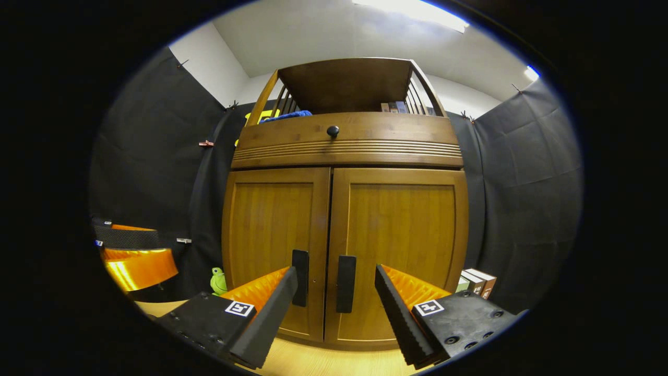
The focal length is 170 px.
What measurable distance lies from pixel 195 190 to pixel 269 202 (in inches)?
32.54

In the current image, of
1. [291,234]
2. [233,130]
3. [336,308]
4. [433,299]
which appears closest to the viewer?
[433,299]

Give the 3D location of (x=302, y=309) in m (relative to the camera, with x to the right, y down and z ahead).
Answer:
(-0.072, 0.294, 0.276)

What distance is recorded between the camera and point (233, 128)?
955mm

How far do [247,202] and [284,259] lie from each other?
0.550ft

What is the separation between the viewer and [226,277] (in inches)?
12.32

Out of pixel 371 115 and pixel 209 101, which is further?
pixel 209 101

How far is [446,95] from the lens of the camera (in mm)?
1255

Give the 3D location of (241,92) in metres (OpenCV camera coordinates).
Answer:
(-1.228, -1.489, 1.568)

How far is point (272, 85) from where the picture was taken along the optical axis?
1.794ft

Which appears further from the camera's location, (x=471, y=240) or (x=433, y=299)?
(x=471, y=240)

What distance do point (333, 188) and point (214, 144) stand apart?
3.611 feet

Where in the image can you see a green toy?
(218, 281)

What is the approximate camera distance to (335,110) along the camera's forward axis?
86.3 cm

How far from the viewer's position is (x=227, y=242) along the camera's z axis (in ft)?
1.078

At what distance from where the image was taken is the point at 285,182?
0.339 meters

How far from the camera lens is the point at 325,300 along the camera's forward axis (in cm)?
27.9

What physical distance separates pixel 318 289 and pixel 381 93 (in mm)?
904

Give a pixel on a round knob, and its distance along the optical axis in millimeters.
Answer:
[332, 130], 330 millimeters
